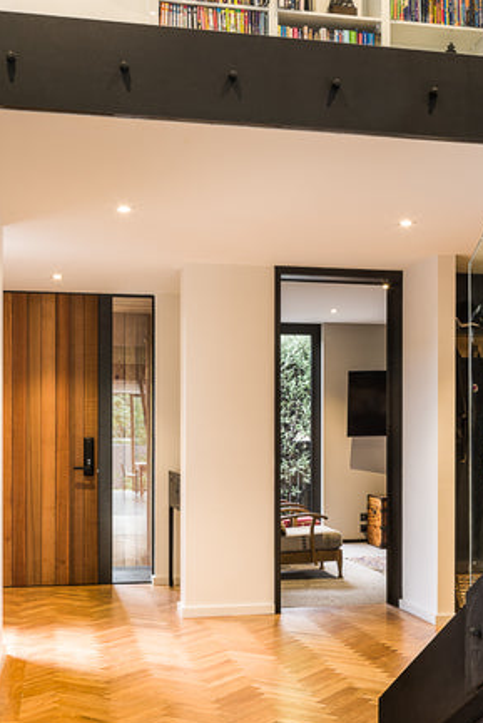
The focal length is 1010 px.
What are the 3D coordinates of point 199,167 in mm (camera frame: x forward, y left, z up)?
(4292, 180, 831)

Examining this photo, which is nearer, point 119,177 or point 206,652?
point 119,177

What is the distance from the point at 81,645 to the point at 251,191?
3209 millimetres

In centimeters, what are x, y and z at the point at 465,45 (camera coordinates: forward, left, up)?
(386, -88, 124)

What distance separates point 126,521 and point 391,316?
2.98 meters

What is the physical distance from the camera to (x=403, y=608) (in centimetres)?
748

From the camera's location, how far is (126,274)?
25.3 ft

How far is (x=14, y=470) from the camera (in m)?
8.64

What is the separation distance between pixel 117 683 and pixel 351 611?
2.32 m

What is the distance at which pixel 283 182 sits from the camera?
4.56 metres

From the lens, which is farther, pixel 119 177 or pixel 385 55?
pixel 119 177

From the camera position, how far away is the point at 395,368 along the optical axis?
7661 mm

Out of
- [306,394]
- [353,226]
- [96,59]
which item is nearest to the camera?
[96,59]

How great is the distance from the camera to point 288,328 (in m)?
11.5

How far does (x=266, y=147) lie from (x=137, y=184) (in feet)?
3.05

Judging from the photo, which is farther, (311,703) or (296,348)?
(296,348)

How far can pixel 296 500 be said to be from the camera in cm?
1146

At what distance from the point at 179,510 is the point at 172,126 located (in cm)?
488

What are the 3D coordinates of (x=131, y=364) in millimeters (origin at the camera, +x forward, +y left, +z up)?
(8914, 960, -21)

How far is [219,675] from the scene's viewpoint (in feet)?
18.7

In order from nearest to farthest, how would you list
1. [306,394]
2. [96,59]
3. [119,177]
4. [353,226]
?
[96,59]
[119,177]
[353,226]
[306,394]

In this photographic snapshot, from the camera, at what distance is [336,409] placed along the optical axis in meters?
11.4

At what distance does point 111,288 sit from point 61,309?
0.54 m
